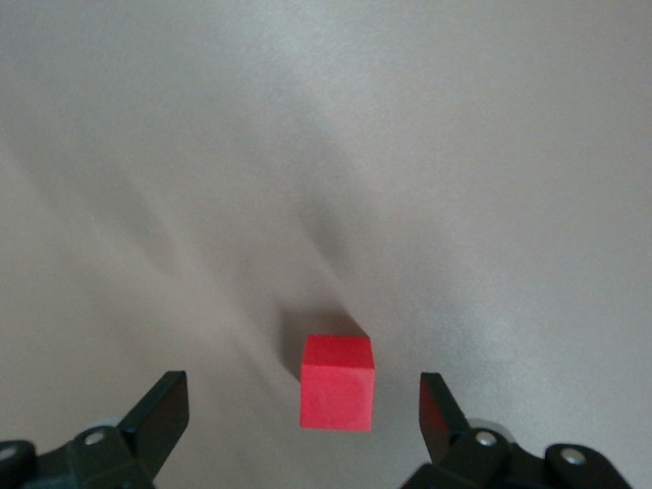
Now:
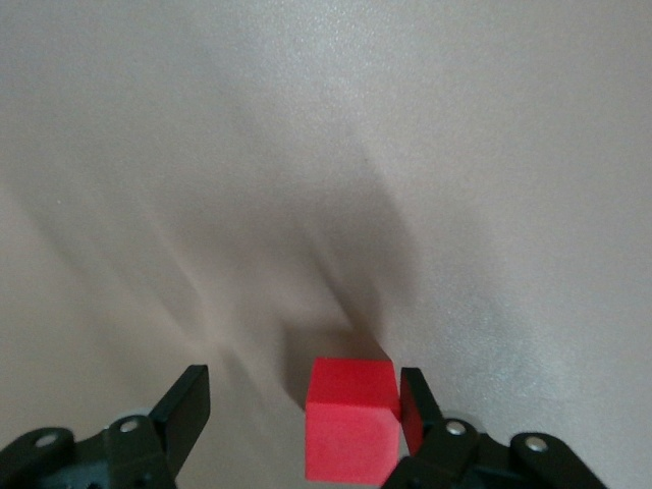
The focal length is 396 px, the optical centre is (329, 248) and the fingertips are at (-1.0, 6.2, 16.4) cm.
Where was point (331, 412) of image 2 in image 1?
[321, 372]
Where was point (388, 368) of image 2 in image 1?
[366, 341]
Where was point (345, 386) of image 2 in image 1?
[332, 354]
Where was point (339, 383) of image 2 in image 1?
[327, 352]
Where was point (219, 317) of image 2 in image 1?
[220, 301]
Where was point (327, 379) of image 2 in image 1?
[317, 349]
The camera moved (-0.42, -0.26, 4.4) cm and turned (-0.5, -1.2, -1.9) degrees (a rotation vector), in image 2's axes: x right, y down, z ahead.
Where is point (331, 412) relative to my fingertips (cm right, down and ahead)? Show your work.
Same point in image 1: (321, 372)
Lens distortion: small
Corrected for the turn = (321, 372) rotated by (0.5, 1.2, 1.9) degrees = (325, 368)
Shift in y = 368 − 412 = -44 px
Pixels from centre = 368 − 248 = 120 px
Depth = (focal length × move down − pixels from centre × move ahead) ÷ shift = (396 × (-0.26) − 120 × 4.4) ÷ (-44) = (-102.96 − 528) ÷ (-44) = -630.96 ÷ (-44) = 14.3 cm
Right of the camera = (x − centre x) × depth ÷ focal length = (331 − 329) × 14.3 ÷ 396 = 0.1 cm
Down from the camera = (y − centre y) × depth ÷ focal length = (412 − 248) × 14.3 ÷ 396 = 5.9 cm
From the fingertips = (right, down, depth) − fingertips = (0.1, 5.9, 14.3) − (-1.0, 6.2, 16.4) = (1.1, -0.3, -2.1) cm
Between the fingers? yes
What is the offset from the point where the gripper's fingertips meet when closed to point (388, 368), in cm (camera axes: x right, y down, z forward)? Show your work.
Same point in image 1: (366, 341)
Lens distortion: small
Corrected for the turn = (366, 341) rotated by (0.5, 1.2, 1.9) degrees = (371, 339)
Shift in y = 339 − 368 = -29 px
Pixels from centre = 339 − 248 = 91 px
Depth = (focal length × move down − pixels from centre × move ahead) ÷ shift = (396 × (-0.26) − 91 × 4.4) ÷ (-29) = (-102.96 − 400.4) ÷ (-29) = -503.36 ÷ (-29) = 17.4 cm
Right of the camera = (x − centre x) × depth ÷ focal length = (388 − 329) × 17.4 ÷ 396 = 2.6 cm
Down from the camera = (y − centre y) × depth ÷ focal length = (368 − 248) × 17.4 ÷ 396 = 5.3 cm
From the fingertips = (right, down, depth) − fingertips = (2.6, 5.3, 17.4) − (-1.0, 6.2, 16.4) = (3.6, -0.9, 1.0) cm
Between the fingers? maybe
